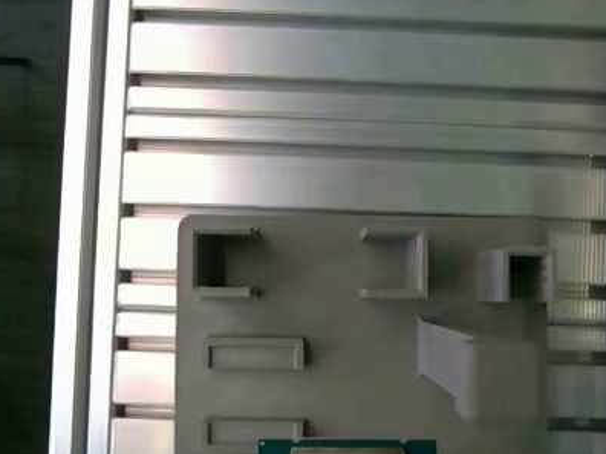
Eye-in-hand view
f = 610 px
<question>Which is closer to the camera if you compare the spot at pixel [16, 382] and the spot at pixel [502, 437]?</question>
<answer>The spot at pixel [502, 437].</answer>
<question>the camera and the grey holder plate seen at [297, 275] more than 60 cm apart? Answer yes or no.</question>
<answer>No.</answer>
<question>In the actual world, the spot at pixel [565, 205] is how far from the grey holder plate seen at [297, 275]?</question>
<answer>16.7 cm.</answer>
